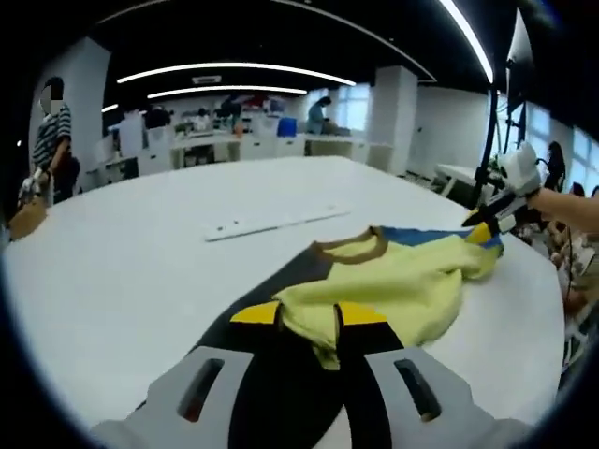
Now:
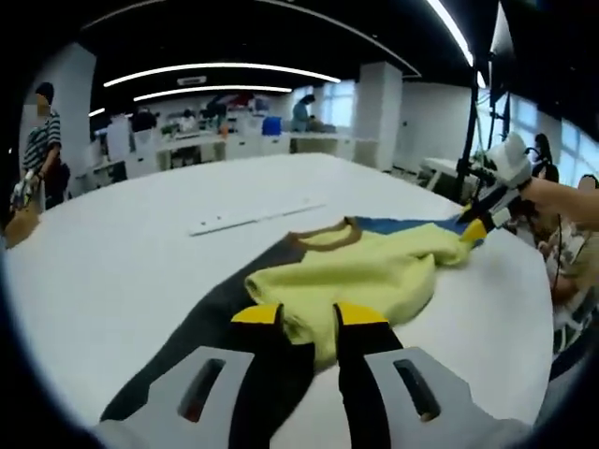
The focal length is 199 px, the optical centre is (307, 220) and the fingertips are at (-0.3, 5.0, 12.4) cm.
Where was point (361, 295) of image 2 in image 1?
[392, 313]
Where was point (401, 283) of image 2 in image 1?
[432, 301]
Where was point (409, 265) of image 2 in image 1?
[438, 281]
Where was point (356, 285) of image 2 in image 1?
[386, 303]
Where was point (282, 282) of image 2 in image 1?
[311, 300]
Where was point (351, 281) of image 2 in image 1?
[381, 298]
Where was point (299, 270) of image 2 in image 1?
[328, 287]
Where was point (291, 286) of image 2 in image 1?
[320, 304]
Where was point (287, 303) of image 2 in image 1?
[316, 322]
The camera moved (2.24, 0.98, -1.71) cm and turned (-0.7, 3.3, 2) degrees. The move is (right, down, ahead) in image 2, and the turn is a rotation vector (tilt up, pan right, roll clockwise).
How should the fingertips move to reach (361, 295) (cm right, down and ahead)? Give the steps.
Same point in image 1: (392, 313)
Lens distortion: too large to triangulate
Depth by eye ~ 19.1 cm
Right of the camera ~ 5.6 cm
Down from the camera ~ 7.8 cm
Offset = (right, down, depth) - fingertips = (5.6, 7.8, 19.1) - (-0.3, 5.0, 12.4) = (5.9, 2.8, 6.7) cm
Is that point where the fingertips would close? no
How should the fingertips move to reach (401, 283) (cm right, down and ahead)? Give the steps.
Same point in image 1: (432, 301)
Lens distortion: too large to triangulate
Depth by eye ~ 20.0 cm
Right of the camera ~ 10.7 cm
Down from the camera ~ 7.2 cm
Offset = (right, down, depth) - fingertips = (10.7, 7.2, 20.0) - (-0.3, 5.0, 12.4) = (11.0, 2.2, 7.6) cm
Is that point where the fingertips would close? no
